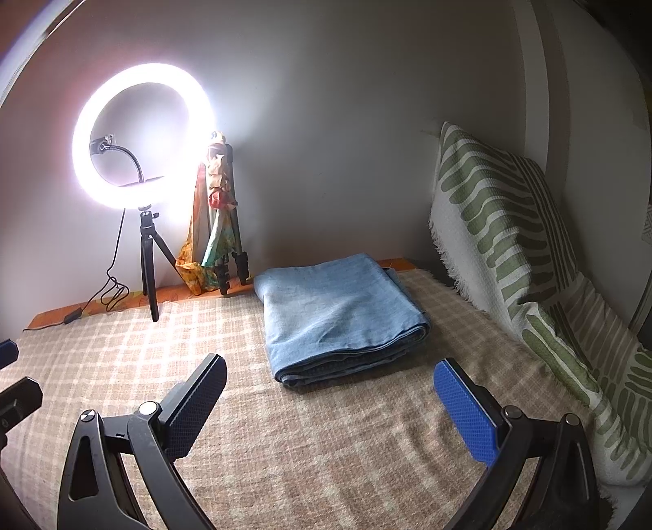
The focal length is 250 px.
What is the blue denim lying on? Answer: A beige checked cloth
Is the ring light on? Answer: Yes, it's lit.
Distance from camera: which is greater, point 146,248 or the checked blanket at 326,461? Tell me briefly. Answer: Point 146,248, it's more distant.
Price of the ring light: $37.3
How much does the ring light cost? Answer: The ring light costs $37.3.
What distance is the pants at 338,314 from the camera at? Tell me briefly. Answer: The camera is 37.6 centimeters from the pants at 338,314.
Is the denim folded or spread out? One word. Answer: Folded
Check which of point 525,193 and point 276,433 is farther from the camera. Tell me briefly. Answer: Probably point 525,193.
